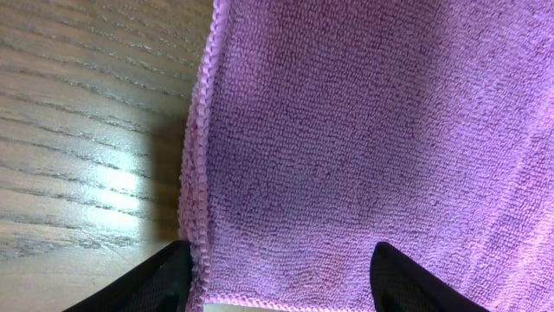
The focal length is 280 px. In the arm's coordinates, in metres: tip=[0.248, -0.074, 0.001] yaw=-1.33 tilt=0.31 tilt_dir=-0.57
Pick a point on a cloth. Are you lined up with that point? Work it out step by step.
Cloth: at (370, 137)
Going straight down, the gripper lands at: (269, 237)
Offset right in the picture ≈ 0.039 m
Offset up in the picture ≈ 0.038 m
Picture right, in the arm's axes = (cos(yaw), sin(yaw)) = (cos(-1.33), sin(-1.33)) = (0.238, -0.971)
Picture up, in the arm's axes = (-sin(yaw), cos(yaw)) = (0.971, 0.238)
Move = offset right × picture right + offset up × picture up = 0.039 × (0.238, -0.971) + 0.038 × (0.971, 0.238) = (0.046, -0.029) m
Target = tip + move = (0.248, -0.074) + (0.046, -0.029) = (0.294, -0.103) m
Distance to move = √(0.046² + (-0.029)²) = 0.054 m
Lined up (within 0.02 m)? 0.054 ≥ 0.02, so no
